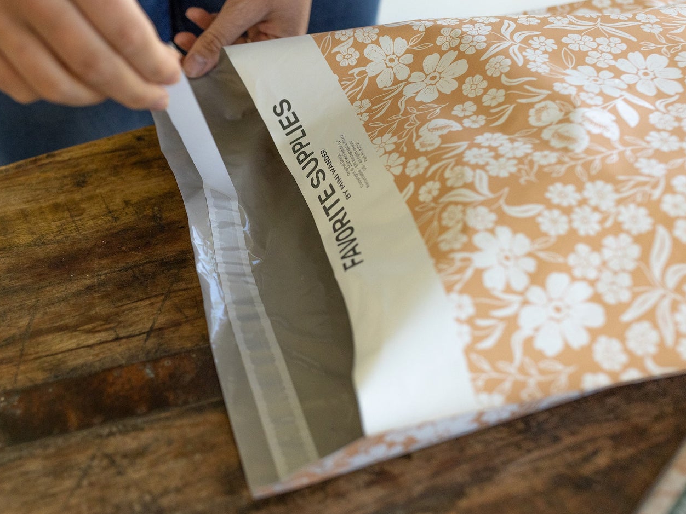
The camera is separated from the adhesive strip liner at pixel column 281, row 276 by 42.1 centimetres.
